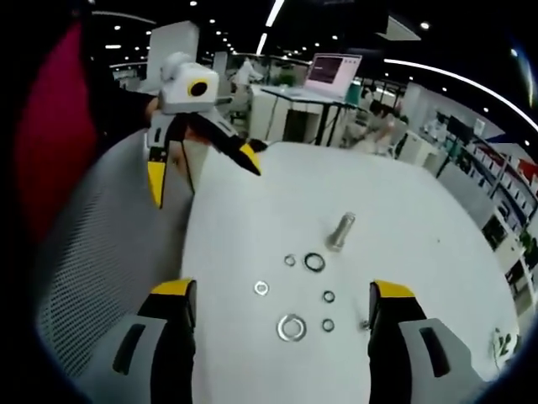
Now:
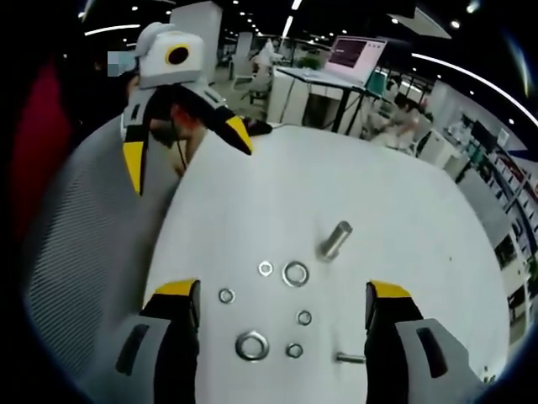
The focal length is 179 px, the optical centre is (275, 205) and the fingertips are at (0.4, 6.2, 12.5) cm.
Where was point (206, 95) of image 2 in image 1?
[220, 124]
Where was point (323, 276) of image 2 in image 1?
[336, 262]
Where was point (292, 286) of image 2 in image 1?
[314, 272]
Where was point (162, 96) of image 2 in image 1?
[179, 121]
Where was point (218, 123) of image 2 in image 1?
[232, 149]
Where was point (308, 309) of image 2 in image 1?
[330, 289]
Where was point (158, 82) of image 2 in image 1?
[179, 110]
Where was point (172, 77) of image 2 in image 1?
[191, 107]
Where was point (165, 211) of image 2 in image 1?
[184, 223]
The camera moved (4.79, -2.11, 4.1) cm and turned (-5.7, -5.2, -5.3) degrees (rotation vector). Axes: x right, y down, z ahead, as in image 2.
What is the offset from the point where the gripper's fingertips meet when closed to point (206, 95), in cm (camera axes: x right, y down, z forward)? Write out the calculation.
In image 1: (220, 124)
Lens distortion: too large to triangulate
Depth by eye ≈ 17.1 cm
Right of the camera ≈ -8.2 cm
Down from the camera ≈ -13.1 cm
From the fingertips = (right, down, depth) − fingertips = (-8.2, -13.1, 17.1) − (0.4, 6.2, 12.5) = (-8.6, -19.3, 4.6) cm
Would closing now pinch that exact spot? no
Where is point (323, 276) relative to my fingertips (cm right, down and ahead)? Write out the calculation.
In image 1: (336, 262)
Lens distortion: small
With the camera's turn undone = (336, 262) rotated by (5.7, 5.2, 5.3) degrees = (348, 251)
Parallax in x = 348 − 323 = 25 px
Pixels from centre = 348 − 275 = 73 px
Depth = (focal length × move right − pixels from centre × move ahead) ÷ parallax = (179 × 4.79 − 73 × 4.1) ÷ 25 = (857.41 − 299.3) ÷ 25 = 558.11 ÷ 25 = 22.3 cm
Right of the camera ≈ 6.5 cm
Down from the camera ≈ 9.6 cm
From the fingertips = (right, down, depth) − fingertips = (6.5, 9.6, 22.3) − (0.4, 6.2, 12.5) = (6.1, 3.4, 9.8) cm
Would closing now pinch that exact spot? no
